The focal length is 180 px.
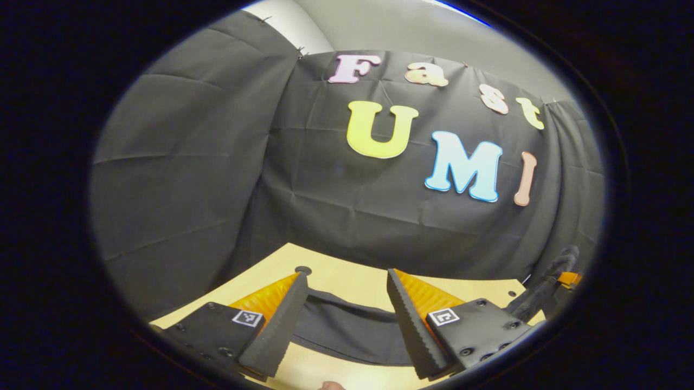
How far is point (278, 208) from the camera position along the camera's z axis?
1.072 meters

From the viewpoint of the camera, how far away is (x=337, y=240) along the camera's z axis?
36.83 inches

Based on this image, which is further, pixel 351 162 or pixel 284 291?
pixel 351 162

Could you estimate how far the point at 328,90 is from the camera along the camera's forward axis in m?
0.899

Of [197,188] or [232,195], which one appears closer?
[197,188]

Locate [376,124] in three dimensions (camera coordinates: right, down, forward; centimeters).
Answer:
(16.1, -43.3, 83.0)

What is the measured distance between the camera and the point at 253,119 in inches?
34.96

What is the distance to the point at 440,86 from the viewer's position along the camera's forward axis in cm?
68.1

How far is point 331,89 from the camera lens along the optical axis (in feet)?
2.931

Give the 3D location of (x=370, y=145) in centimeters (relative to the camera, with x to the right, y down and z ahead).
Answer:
(12.6, -29.8, 84.4)

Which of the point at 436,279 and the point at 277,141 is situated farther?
the point at 277,141

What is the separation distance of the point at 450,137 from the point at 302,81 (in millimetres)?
1053

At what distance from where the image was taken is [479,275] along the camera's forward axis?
68.1 centimetres

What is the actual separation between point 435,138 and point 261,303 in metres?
0.915

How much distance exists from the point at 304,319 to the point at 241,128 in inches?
43.35

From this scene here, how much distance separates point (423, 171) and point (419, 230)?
327mm

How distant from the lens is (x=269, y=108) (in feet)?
3.155
